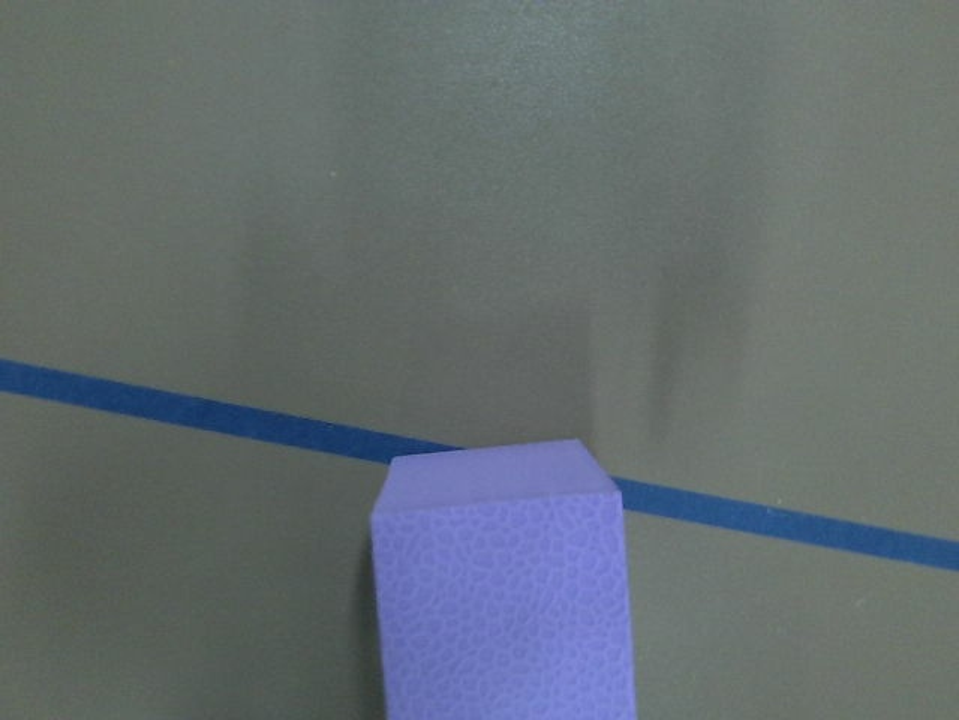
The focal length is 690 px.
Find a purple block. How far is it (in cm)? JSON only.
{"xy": [501, 554], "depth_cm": 15.9}
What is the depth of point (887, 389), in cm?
23.5
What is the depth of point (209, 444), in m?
0.224
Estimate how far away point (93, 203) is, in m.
0.216
